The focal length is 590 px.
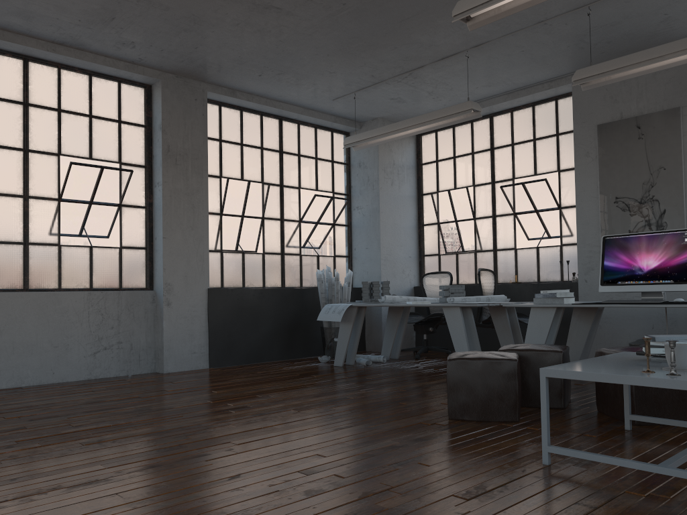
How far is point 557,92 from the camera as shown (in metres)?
7.11

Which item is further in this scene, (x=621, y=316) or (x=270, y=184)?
(x=270, y=184)

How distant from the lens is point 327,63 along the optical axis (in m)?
6.31

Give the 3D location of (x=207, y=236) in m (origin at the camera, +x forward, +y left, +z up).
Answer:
(6.76, 1.54, 0.43)

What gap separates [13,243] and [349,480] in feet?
14.9

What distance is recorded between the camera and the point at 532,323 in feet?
16.2

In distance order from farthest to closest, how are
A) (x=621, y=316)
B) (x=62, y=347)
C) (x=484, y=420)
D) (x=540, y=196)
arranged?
(x=540, y=196) > (x=621, y=316) > (x=62, y=347) > (x=484, y=420)

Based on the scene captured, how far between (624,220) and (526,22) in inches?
92.6

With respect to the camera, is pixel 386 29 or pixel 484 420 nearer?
pixel 484 420

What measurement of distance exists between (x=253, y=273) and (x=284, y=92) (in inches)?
88.2

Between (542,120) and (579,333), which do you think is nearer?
(579,333)

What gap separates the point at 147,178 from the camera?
653 centimetres

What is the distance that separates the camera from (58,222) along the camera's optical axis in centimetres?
590

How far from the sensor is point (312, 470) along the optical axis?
2.74 m

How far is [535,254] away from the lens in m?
7.44

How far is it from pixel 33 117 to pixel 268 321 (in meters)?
3.32

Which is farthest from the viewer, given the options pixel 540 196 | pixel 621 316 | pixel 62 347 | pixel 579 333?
pixel 540 196

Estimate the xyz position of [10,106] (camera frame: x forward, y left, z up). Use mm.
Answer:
(5652, 3166, 1595)

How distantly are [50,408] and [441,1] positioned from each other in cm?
451

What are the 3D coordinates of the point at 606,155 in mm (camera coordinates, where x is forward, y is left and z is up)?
(6482, -2863, 1296)

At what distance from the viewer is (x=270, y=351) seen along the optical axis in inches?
286

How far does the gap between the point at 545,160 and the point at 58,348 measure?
5.90 m

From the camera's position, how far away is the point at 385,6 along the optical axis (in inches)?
200
